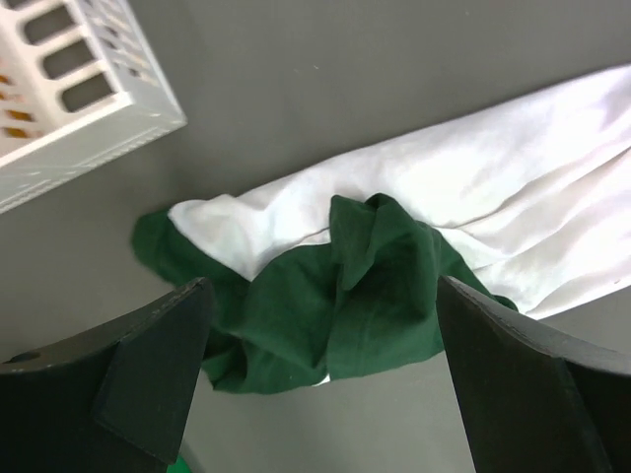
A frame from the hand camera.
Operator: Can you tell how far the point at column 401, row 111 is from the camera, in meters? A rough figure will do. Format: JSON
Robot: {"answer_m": 0.27}
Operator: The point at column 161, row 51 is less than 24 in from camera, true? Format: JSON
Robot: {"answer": true}
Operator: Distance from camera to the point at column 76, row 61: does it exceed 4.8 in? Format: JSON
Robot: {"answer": true}
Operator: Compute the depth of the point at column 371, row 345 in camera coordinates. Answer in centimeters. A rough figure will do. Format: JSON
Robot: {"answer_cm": 24}
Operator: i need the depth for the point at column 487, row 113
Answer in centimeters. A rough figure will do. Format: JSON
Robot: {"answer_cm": 26}
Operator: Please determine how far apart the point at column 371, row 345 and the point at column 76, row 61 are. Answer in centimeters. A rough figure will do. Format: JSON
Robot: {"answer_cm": 27}
